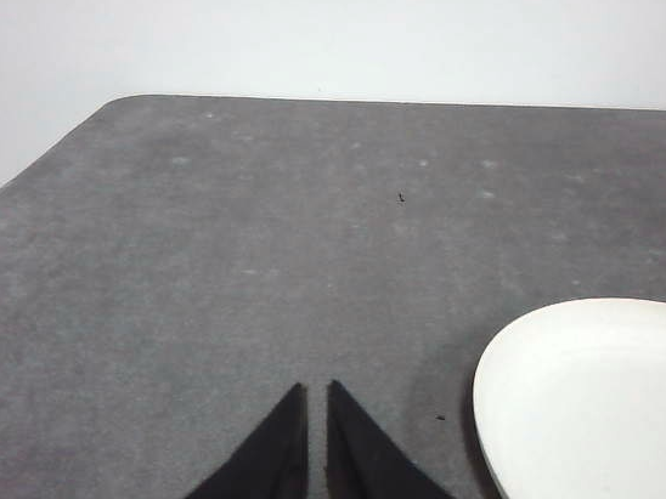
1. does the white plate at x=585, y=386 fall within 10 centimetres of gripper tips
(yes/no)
no
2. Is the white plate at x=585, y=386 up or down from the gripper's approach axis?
down
